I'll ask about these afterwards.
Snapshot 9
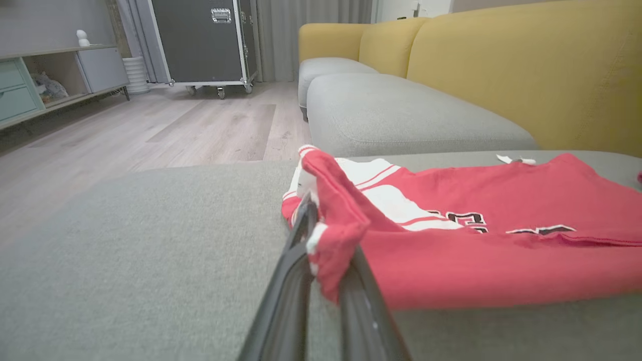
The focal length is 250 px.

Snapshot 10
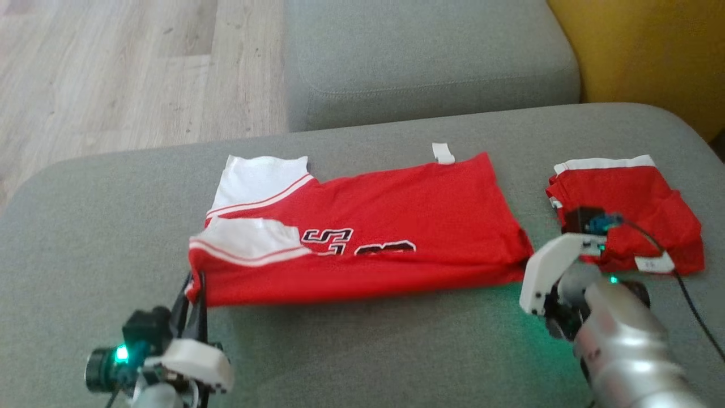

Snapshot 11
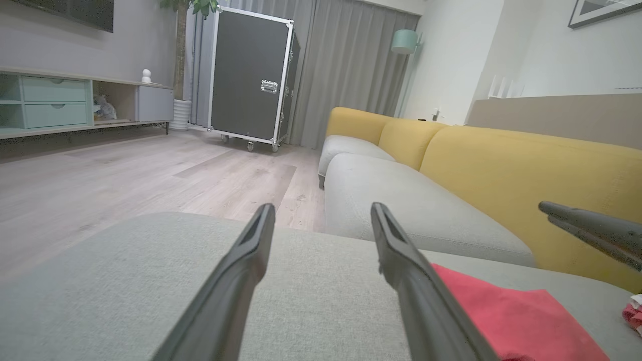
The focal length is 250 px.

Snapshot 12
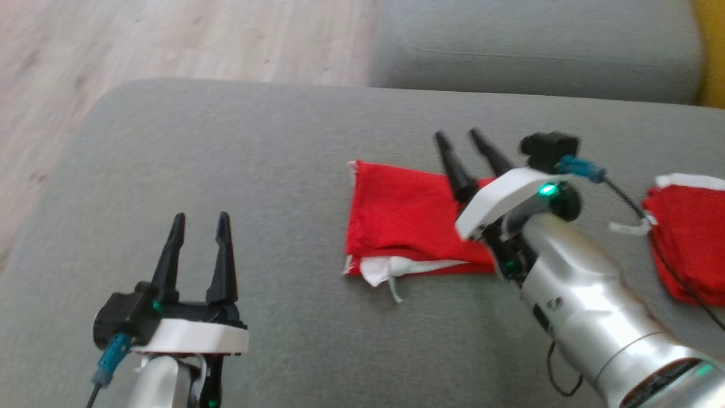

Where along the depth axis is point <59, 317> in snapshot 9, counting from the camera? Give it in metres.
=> about 0.16m
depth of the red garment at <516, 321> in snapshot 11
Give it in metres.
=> about 0.24m
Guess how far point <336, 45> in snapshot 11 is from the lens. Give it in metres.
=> about 3.31m
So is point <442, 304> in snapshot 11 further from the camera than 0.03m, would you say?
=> yep
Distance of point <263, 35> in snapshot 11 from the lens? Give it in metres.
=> about 2.27m
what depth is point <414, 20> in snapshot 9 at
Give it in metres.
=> about 1.49m
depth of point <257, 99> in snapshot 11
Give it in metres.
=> about 2.45m
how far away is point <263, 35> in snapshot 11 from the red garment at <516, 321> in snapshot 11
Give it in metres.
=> about 2.68m
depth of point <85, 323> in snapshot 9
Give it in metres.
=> about 0.16m
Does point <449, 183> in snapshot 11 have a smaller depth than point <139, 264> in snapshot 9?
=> nope
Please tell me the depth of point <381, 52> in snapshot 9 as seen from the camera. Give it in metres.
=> about 1.85m
